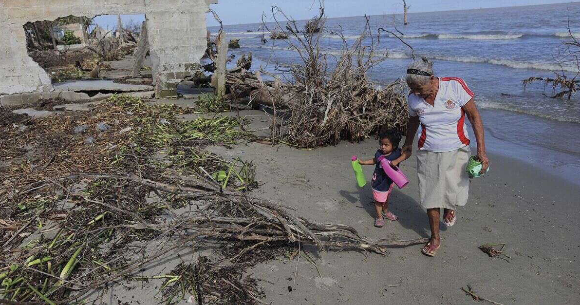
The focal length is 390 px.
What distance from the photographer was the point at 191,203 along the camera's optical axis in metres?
3.87

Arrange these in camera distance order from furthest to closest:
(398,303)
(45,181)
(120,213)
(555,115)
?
(555,115) > (45,181) > (120,213) > (398,303)

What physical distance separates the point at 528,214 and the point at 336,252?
2.29 m

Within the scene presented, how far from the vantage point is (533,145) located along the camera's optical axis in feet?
21.8

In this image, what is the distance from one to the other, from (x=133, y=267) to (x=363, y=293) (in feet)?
5.55

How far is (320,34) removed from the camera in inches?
236

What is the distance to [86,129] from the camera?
6760mm

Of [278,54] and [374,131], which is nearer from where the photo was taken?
[374,131]

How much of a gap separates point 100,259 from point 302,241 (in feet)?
5.35

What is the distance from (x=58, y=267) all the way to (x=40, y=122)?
226 inches

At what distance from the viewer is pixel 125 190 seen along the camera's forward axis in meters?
4.25

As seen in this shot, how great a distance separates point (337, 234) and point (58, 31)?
26981mm

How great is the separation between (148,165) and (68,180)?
0.92 m

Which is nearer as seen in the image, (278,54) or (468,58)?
(468,58)

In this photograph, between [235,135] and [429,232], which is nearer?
[429,232]

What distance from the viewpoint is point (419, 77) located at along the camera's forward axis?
3.04 metres

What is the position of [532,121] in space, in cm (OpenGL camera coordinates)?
(511, 65, -817)

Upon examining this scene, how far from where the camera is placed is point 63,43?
922 inches

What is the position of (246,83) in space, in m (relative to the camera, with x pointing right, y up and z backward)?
(-1.01, 1.60, -9.04)

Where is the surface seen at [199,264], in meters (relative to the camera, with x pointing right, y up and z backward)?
(-0.70, -0.87, -3.03)

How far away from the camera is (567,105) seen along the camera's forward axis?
30.7 ft

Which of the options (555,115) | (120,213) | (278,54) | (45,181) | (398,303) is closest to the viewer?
(398,303)

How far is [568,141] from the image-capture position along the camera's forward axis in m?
6.81
